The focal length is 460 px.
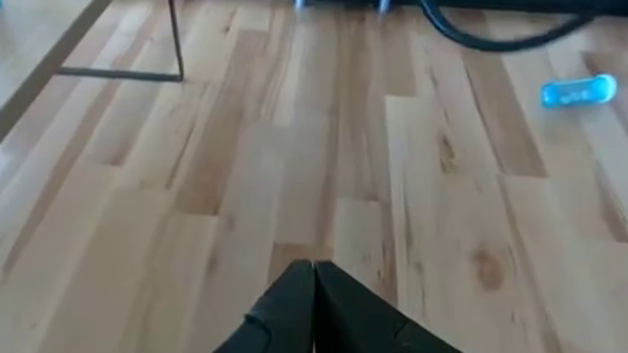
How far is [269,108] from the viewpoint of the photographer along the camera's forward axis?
1.451 ft

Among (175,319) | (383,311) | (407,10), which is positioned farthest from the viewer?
(407,10)

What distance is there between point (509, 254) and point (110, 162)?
322 mm

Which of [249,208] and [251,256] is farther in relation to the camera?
[249,208]

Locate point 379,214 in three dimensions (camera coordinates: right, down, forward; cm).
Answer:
(4.9, 2.9, 35.8)

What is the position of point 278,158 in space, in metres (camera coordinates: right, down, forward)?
(-0.031, -0.015, 0.394)

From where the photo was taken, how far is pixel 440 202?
1.214 feet

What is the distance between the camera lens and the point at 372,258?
328 millimetres

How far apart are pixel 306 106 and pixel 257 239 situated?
0.166m

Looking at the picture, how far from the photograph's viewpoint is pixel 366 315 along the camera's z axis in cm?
7.6

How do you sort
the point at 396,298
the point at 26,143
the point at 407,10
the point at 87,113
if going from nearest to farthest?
the point at 396,298 → the point at 26,143 → the point at 87,113 → the point at 407,10

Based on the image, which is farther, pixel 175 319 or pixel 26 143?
pixel 26 143

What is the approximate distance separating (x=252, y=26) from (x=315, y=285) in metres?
0.512

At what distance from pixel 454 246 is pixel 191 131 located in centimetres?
24.3

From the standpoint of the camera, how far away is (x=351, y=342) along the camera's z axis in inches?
2.83

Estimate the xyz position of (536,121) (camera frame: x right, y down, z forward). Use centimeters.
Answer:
(20.7, -5.1, 45.1)

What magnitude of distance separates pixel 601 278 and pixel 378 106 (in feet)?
0.761

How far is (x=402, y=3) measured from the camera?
0.607 m

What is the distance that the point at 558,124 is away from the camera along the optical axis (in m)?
0.449

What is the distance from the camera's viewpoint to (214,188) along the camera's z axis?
0.365 metres

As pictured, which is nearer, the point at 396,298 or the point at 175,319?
the point at 175,319

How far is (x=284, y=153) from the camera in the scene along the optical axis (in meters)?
0.401

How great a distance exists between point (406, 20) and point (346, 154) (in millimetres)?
258
